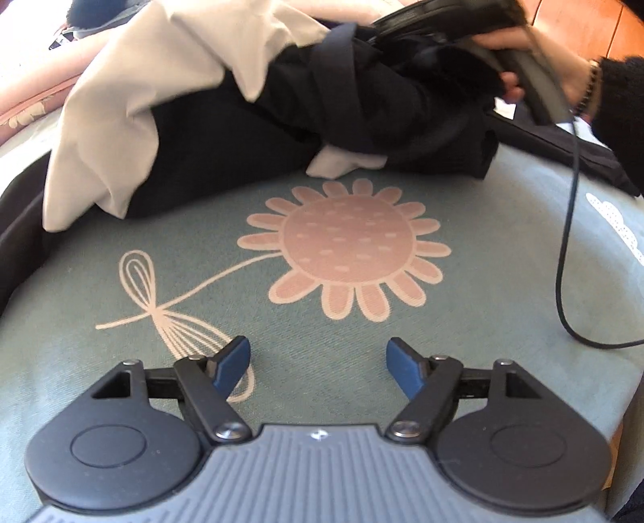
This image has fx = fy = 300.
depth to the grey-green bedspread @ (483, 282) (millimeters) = 192
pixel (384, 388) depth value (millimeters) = 151
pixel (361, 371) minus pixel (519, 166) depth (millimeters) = -147
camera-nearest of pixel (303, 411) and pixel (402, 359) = pixel (402, 359)
